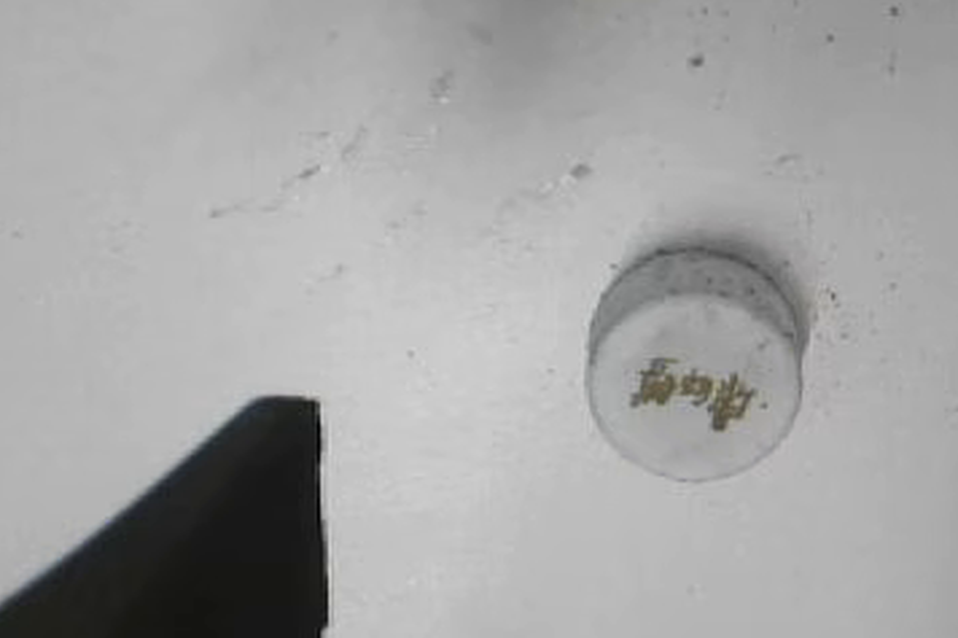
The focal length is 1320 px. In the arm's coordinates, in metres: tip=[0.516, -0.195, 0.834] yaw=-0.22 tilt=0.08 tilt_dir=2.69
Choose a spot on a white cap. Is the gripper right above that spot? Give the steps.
White cap: at (698, 340)
Going straight down, the gripper lands at: (680, 262)
Error right in the image ≈ 0.003 m
Error up in the image ≈ -0.008 m
Image right, in the arm's axes = (cos(yaw), sin(yaw)) = (cos(-0.22), sin(-0.22)) = (0.976, -0.218)
Image up, in the arm's axes = (-sin(yaw), cos(yaw)) = (0.218, 0.976)
Move = error right * image right + error up * image up = 0.003 * (0.976, -0.218) + (-0.008) * (0.218, 0.976) = (0.001, -0.008) m
Target = tip + move = (0.516, -0.195) + (0.001, -0.008) = (0.517, -0.203) m
Length of the move = sqrt(0.001^2 + (-0.008)^2) = 0.008 m
Lined up (within 0.02 m)? 0.008 < 0.02, so yes
